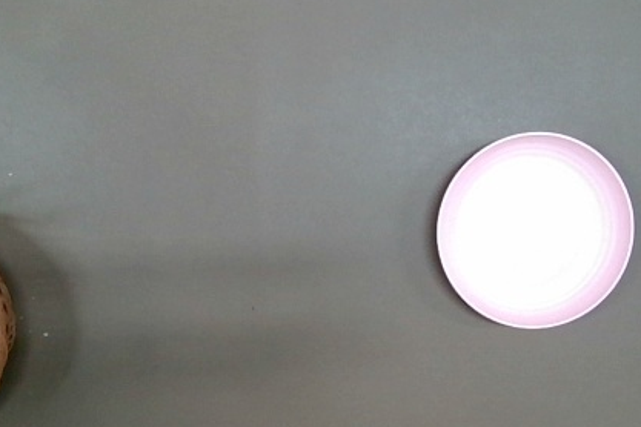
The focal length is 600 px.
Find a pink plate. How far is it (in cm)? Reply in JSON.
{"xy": [537, 214], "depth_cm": 59.9}
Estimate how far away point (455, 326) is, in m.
0.622
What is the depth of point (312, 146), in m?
0.605
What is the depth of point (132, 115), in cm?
60.3
